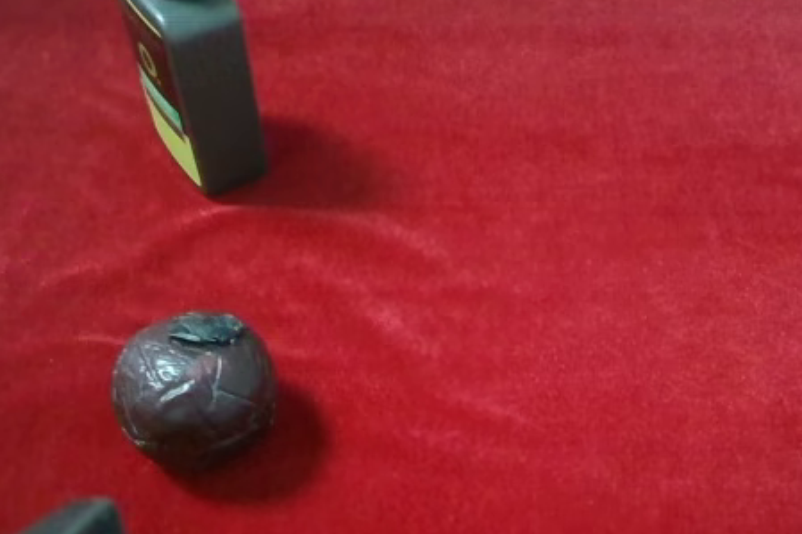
For the fruit, the width is 6 cm.
